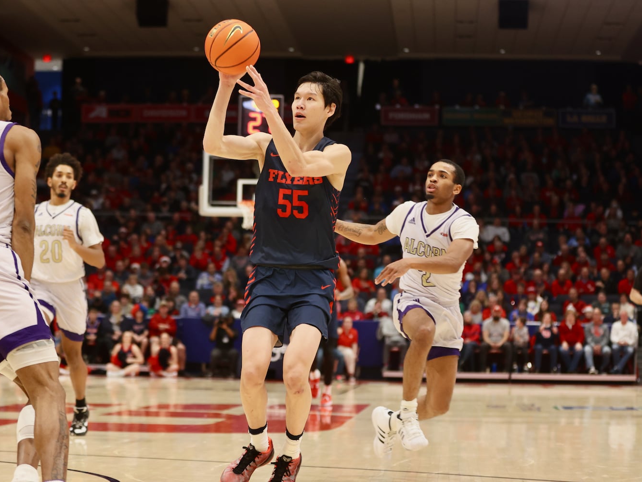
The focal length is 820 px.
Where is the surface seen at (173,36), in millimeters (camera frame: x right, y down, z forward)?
(-4638, -6397, 25703)

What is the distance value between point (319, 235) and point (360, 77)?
24.1 m

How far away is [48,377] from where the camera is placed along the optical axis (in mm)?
3921

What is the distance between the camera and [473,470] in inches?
224

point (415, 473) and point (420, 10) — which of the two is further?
point (420, 10)

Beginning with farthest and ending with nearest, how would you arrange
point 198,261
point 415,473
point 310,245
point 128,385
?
1. point 198,261
2. point 128,385
3. point 415,473
4. point 310,245

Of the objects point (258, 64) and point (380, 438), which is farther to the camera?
point (258, 64)

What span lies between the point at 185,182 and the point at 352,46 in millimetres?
7696

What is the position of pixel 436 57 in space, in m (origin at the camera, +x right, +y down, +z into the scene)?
(3.90, -6.20, 27.87)

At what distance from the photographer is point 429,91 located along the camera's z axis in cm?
2809

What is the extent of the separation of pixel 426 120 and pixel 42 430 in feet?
73.5

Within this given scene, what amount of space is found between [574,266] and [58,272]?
13876mm

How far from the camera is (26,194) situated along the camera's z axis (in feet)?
13.3

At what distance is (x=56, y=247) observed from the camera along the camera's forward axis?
7078 mm

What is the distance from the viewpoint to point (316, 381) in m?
11.7

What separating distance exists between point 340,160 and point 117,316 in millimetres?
11979

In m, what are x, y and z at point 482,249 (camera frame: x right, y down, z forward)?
(3.75, 0.20, 19.09)

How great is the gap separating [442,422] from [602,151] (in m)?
16.6

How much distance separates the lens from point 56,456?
3805 millimetres

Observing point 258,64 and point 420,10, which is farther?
point 258,64

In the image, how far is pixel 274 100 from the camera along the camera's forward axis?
39.0 feet

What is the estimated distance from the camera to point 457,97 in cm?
2797

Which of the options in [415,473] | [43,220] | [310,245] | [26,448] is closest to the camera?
[26,448]
